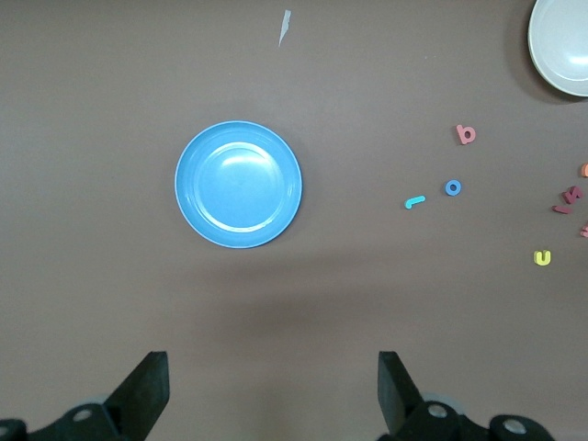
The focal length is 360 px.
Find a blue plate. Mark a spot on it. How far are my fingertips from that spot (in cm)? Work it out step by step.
Where the fingertips would meet: pixel (274, 359), depth ≈ 16.4 cm
Blue plate: pixel (237, 172), depth ≈ 57.0 cm
Forward = object depth - fingertip depth = 57.0 - 16.4 = 40.6 cm
Right of the fingertips ≈ -8.5 cm
Down from the fingertips ≈ -14.6 cm
Distance = √(forward² + right² + down²) = √(40.6² + (-8.5)² + (-14.6)²) = 44.0 cm
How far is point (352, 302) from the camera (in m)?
0.602
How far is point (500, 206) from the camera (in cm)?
58.3
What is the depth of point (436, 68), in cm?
55.4
